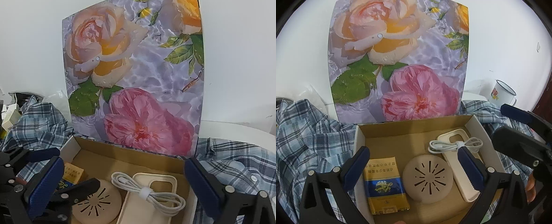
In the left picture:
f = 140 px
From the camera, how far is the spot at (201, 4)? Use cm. 19.2 cm
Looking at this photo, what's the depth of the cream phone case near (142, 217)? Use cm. 16.3 cm
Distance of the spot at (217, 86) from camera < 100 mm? no
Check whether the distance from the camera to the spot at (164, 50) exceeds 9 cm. yes
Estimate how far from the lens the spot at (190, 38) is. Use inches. 7.1 in
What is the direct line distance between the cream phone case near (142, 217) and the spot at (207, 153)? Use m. 0.159 m
